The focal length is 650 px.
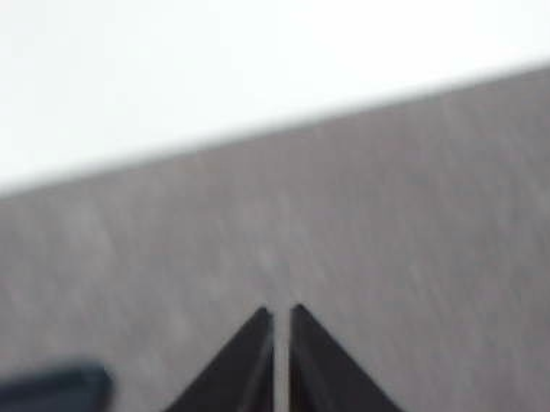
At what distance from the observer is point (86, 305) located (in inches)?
20.27

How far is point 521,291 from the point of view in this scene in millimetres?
408

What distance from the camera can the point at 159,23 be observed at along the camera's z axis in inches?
26.70

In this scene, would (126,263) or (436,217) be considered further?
(126,263)

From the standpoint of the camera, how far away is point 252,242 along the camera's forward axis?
1.769ft

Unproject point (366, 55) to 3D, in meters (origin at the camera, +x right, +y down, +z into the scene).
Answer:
(0.100, -0.164, 0.701)

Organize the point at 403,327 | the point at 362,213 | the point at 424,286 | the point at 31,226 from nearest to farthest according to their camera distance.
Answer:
the point at 403,327 < the point at 424,286 < the point at 362,213 < the point at 31,226

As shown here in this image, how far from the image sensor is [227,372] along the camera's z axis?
0.10m

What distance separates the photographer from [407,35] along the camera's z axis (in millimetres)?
691

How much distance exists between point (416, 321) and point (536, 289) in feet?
0.25

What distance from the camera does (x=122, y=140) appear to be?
74.5 centimetres

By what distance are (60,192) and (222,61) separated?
24.0 cm

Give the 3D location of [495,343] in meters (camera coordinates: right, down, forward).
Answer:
(0.125, 0.078, 0.374)

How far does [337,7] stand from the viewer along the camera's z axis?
26.52 inches

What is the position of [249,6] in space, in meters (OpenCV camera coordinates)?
(-0.026, -0.209, 0.671)

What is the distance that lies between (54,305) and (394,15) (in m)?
0.44

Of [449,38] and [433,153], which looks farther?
[449,38]

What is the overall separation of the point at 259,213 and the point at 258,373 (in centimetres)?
48.9

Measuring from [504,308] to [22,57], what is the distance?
55.0 cm

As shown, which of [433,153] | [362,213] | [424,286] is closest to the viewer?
[424,286]

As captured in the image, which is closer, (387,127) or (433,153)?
(433,153)

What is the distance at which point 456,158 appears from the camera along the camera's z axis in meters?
0.59

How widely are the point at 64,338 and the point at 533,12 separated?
0.56m
